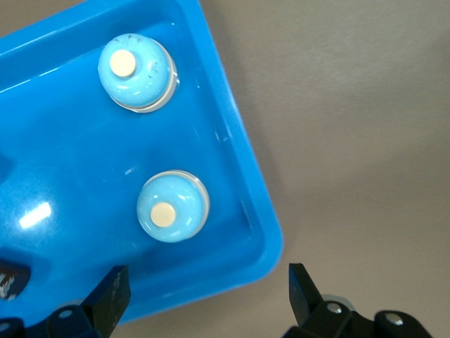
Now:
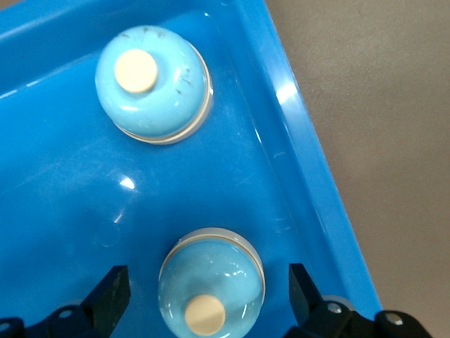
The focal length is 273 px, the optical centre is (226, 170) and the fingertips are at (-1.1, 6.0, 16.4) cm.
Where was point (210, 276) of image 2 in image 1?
[169, 193]
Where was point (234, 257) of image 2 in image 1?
[187, 186]
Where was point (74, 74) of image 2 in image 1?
[83, 63]
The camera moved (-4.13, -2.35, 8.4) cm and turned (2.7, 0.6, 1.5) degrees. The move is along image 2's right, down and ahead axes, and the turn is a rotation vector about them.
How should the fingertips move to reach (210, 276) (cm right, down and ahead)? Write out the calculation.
Match in image 1: (169, 193)
Lens distortion: small
With the camera's turn undone = (169, 193) rotated by (-2.7, -0.6, -1.5) degrees = (166, 208)
Disparity in y = 208 - 276 = -68 px
Pixels from centre = 208 - 170 = 38 px
Depth = (focal length * move down - pixels from centre * move ahead) / disparity = (273 * (-2.35) - 38 * 8.4) / (-68) = (-641.55 - 319.2) / (-68) = -960.75 / (-68) = 14.1 cm
Right of the camera = (x - centre x) * depth / focal length = (210 - 226) * 14.1 / 273 = -0.8 cm
Down from the camera = (y - centre y) * depth / focal length = (276 - 170) * 14.1 / 273 = 5.5 cm
From the fingertips = (right, down, depth) - fingertips = (-0.8, 5.5, 14.1) - (-1.1, 6.0, 16.4) = (0.3, -0.5, -2.3) cm
Between the fingers? yes
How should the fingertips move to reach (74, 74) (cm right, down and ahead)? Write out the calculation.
Match in image 1: (83, 63)
Lens distortion: small
With the camera's turn undone = (83, 63) rotated by (-2.7, -0.6, -1.5) degrees = (79, 81)
Disparity in y = 81 - 74 = 7 px, too small to triangulate
Estimated depth ~ 17.1 cm
Right of the camera = (x - centre x) * depth / focal length = (74 - 226) * 17.1 / 273 = -9.5 cm
Down from the camera = (y - centre y) * depth / focal length = (74 - 170) * 17.1 / 273 = -6.0 cm
From the fingertips = (right, down, depth) - fingertips = (-9.5, -6.0, 17.1) - (-1.1, 6.0, 16.4) = (-8.4, -12.0, 0.7) cm
Between the fingers? no
